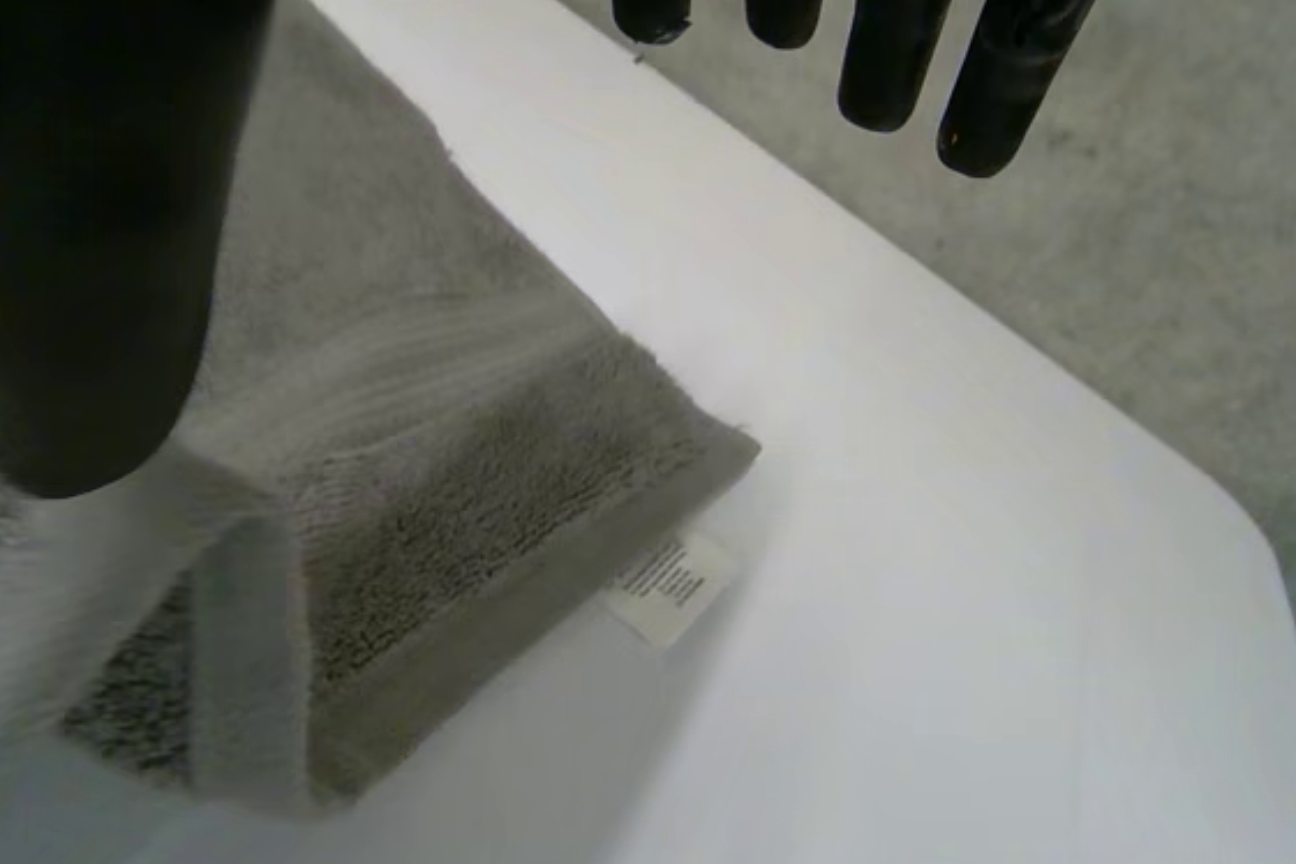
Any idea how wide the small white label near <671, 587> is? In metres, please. 0.021
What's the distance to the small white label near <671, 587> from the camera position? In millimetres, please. 263
